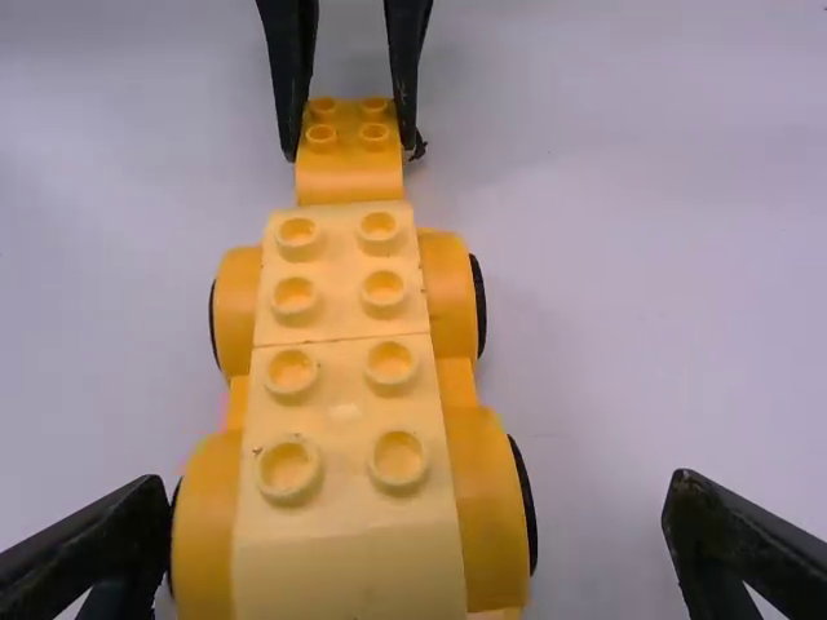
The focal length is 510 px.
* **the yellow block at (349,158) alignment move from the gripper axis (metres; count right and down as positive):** (-0.020, -0.050)
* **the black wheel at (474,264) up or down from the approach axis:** up
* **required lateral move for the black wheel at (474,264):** right
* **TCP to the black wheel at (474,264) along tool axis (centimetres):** 3.9
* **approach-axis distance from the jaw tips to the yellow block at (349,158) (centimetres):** 8.4
